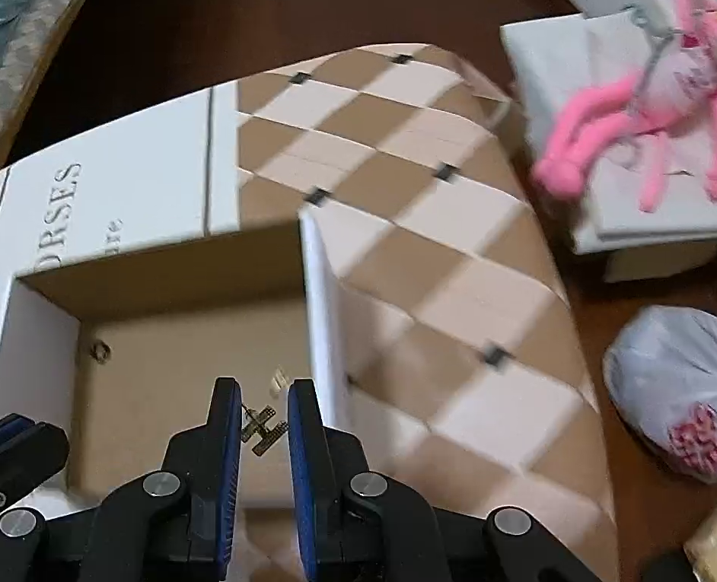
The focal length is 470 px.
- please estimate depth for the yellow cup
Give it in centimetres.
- no yellow cup in view
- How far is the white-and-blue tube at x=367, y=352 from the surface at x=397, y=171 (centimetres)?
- no white-and-blue tube visible
